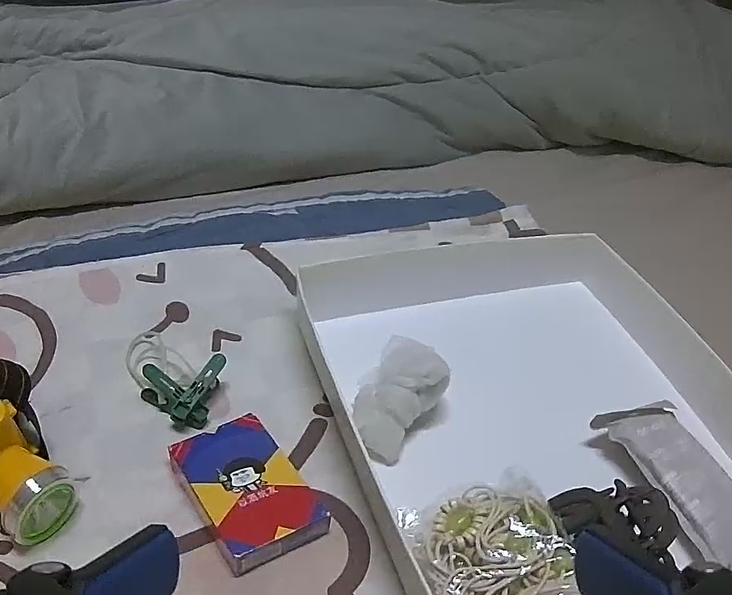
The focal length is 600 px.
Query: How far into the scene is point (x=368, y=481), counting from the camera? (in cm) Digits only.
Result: 31.0
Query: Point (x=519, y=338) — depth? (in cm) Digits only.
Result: 45.7
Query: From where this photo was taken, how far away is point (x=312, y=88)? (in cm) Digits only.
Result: 66.5
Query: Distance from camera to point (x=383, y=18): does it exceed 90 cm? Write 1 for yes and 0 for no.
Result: 0
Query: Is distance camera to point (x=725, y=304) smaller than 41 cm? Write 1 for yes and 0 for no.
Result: 0
